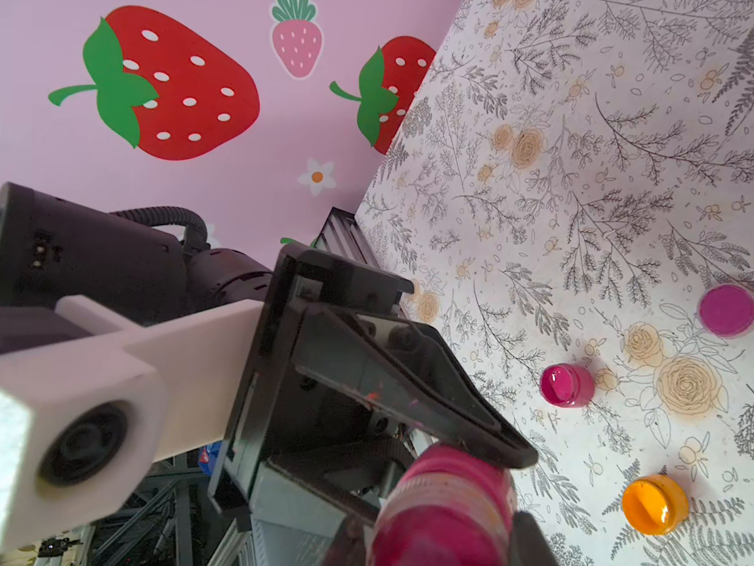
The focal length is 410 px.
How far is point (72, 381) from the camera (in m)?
0.08
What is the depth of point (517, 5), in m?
0.47
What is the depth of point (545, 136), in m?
0.41
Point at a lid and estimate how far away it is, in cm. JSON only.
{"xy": [728, 311], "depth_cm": 26.5}
